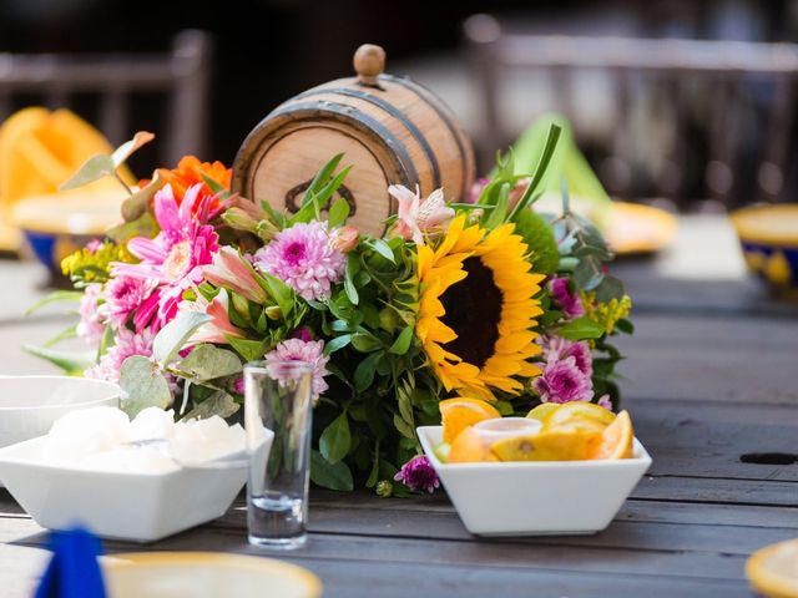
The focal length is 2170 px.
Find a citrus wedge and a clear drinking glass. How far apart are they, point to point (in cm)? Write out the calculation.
Citrus wedge: at (545, 446), depth ≈ 117.4 cm
Clear drinking glass: at (277, 451), depth ≈ 114.9 cm
Difference in the image plane ≈ 14.4 cm
Depth difference = 117.4 − 114.9 = 2.5 cm
Distance = √(difference in the image plane² + depth difference²) = √(14.4² + 2.5²) = 14.6 cm
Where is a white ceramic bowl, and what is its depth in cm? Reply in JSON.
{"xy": [538, 491], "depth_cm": 116.7}
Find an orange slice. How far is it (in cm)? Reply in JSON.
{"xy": [464, 415], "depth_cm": 122.9}
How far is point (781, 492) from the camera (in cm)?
128.6
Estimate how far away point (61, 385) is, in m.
1.36
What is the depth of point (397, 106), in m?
1.41
